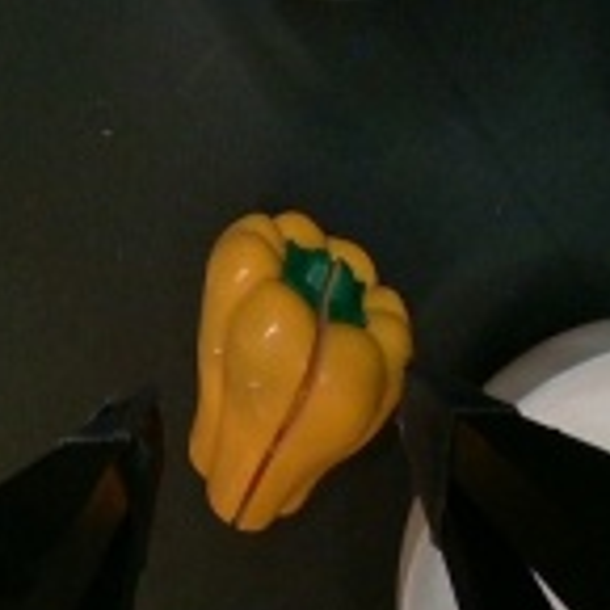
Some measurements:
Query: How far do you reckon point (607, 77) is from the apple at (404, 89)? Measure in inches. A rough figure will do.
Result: Apple not found.
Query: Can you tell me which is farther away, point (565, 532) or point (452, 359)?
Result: point (452, 359)
